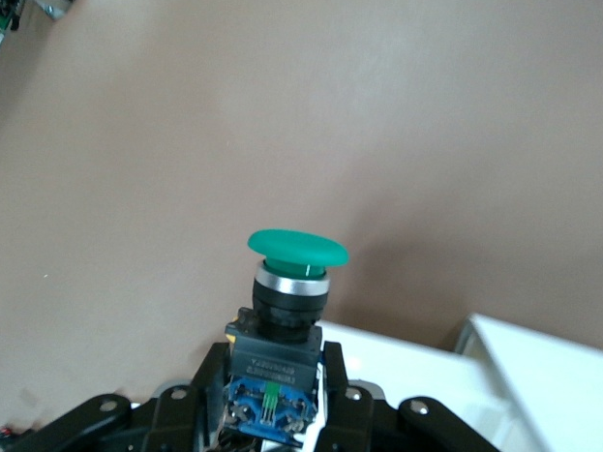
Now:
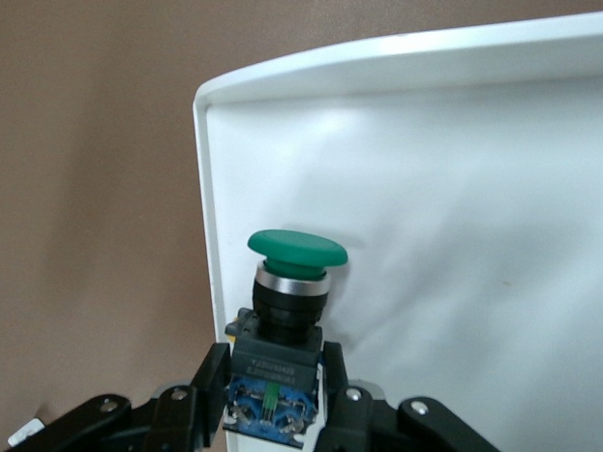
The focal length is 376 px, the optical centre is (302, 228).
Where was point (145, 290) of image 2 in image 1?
[209, 345]
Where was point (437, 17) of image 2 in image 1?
[403, 267]
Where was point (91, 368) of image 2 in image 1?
[159, 377]
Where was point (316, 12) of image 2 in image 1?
[346, 244]
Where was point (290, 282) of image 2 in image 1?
moved
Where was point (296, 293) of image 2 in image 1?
moved
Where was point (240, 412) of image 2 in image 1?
moved
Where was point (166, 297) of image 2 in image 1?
hidden
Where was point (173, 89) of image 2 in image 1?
hidden
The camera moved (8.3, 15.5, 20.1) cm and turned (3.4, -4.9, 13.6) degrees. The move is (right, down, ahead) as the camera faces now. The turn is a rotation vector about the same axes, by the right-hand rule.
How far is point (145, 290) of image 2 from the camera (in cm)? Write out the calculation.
Match in image 1: (209, 345)
Lens distortion: small
Without the rotation = (209, 345) rotated by (-3.4, 4.9, -13.6) degrees = (273, 383)
Shift in x = 273 − 145 = 128 px
Pixels from centre = 273 − 302 = -29 px
Depth = (focal length × move right − pixels from centre × move ahead) ÷ shift = (376 × 8.3 − (-29) × 20.1) ÷ 128 = (3120.8 − (-582.9)) ÷ 128 = 3703.7 ÷ 128 = 28.9 cm
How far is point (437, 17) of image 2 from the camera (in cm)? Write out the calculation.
Match in image 1: (403, 267)
Lens distortion: small
Without the rotation = (403, 267) rotated by (-3.4, 4.9, -13.6) degrees = (448, 261)
Shift in y = 261 − 17 = 244 px
Pixels from centre = 261 − 228 = 33 px
Depth = (focal length × move down − pixels from centre × move ahead) ÷ shift = (376 × 15.5 − 33 × 20.1) ÷ 244 = (5828 − 663.3) ÷ 244 = 5164.7 ÷ 244 = 21.2 cm
